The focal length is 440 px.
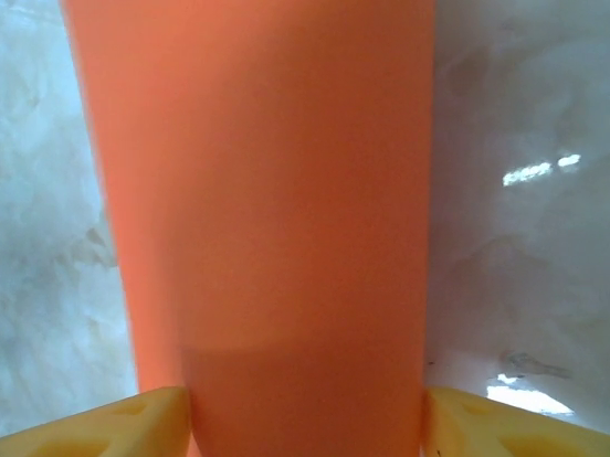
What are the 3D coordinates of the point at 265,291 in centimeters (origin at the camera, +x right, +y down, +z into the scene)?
(-0.7, 1.2, 8.2)

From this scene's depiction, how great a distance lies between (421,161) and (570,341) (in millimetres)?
52

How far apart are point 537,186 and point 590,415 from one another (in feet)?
0.172

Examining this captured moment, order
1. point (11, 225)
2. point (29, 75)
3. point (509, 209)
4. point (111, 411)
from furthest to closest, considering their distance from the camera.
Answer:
1. point (11, 225)
2. point (29, 75)
3. point (509, 209)
4. point (111, 411)

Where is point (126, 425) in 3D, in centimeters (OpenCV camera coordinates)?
(-3.0, 3.3, 7.1)

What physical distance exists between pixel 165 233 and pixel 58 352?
0.650ft

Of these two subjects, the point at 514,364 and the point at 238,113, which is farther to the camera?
the point at 514,364

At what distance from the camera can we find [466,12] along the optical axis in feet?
0.310

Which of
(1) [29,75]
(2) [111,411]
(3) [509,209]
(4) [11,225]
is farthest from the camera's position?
(4) [11,225]

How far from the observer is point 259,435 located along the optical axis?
87 mm

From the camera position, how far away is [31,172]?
0.714 feet

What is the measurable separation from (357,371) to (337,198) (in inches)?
1.35

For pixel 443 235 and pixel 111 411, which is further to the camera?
pixel 443 235

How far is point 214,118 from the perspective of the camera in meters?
0.081

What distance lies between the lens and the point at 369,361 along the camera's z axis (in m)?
0.085

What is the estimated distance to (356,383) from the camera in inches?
3.35

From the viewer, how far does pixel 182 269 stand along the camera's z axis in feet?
0.293

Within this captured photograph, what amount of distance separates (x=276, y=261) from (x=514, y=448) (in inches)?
2.00

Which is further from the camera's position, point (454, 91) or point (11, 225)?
point (11, 225)

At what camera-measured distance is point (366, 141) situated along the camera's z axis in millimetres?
80

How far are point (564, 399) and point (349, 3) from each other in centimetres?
9.5

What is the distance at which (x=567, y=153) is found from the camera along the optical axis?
0.088 meters

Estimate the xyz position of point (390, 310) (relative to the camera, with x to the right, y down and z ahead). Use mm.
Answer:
(17, 16, 85)
